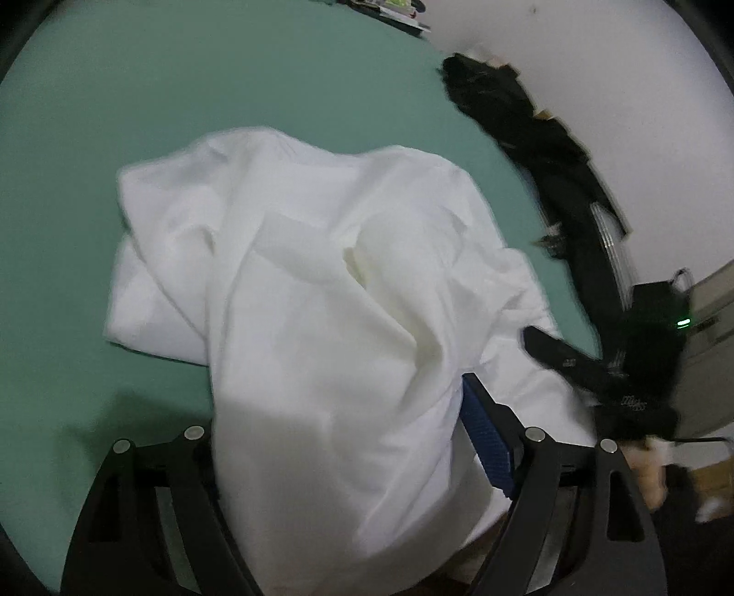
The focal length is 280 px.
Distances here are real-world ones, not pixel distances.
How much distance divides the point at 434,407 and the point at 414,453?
0.72 inches

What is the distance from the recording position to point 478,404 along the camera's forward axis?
9.8 centimetres

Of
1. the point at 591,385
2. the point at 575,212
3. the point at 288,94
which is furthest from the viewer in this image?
the point at 575,212

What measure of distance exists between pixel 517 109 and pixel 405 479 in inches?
25.03

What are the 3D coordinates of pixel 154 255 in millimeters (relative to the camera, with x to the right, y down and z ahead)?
(-79, -18, 85)

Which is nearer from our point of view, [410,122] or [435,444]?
[435,444]

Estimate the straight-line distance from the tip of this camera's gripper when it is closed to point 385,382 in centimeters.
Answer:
3.6

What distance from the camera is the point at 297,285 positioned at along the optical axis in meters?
0.105

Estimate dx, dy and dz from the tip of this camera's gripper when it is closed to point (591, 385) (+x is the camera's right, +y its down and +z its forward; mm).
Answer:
(171, 27, 24)

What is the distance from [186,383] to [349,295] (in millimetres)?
72

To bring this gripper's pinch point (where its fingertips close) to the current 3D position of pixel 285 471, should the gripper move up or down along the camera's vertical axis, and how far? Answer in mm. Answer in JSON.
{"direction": "down", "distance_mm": 20}

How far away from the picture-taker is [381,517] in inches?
2.97

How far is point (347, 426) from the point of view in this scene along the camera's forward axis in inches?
3.51

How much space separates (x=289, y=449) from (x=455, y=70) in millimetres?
721

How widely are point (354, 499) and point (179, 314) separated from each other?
89 millimetres

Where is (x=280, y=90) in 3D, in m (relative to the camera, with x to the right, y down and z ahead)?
(-0.075, -0.195, 0.197)

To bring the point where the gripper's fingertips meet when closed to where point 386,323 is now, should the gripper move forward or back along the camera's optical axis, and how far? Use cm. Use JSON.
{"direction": "back", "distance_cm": 2.7}

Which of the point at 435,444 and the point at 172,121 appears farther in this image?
the point at 172,121

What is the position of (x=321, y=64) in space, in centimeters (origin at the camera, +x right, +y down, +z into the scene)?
(-5.5, -31.5, 27.2)

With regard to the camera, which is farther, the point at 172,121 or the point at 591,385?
the point at 591,385

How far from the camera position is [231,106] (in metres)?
0.158

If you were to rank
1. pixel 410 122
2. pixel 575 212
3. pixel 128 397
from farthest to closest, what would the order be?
pixel 575 212, pixel 410 122, pixel 128 397

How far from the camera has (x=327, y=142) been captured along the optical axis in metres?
0.189

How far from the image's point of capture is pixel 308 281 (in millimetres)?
106

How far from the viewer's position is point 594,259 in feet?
1.127

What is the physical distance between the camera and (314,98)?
21.5 cm

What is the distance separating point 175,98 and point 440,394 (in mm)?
255
